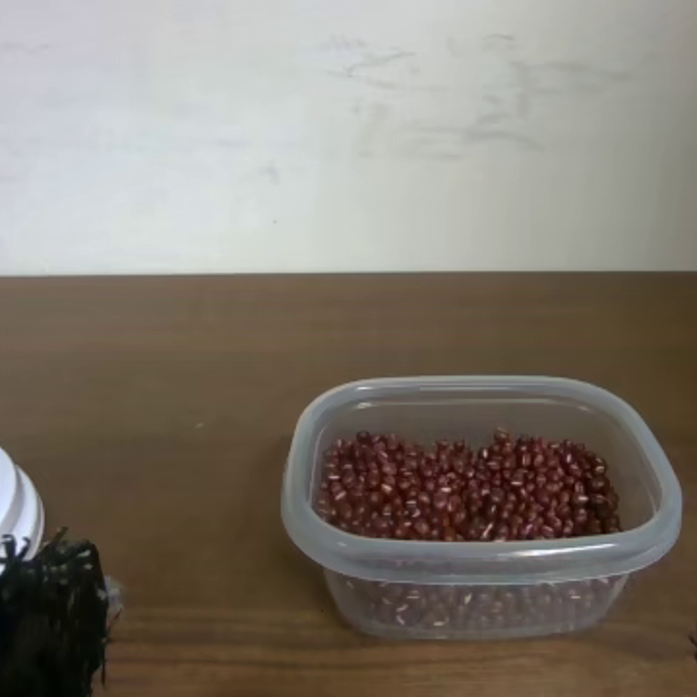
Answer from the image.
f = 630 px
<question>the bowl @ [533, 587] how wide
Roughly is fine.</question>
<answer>Best guess: 15 cm.</answer>
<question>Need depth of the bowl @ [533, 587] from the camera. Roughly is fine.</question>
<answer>Close to 24 cm.</answer>
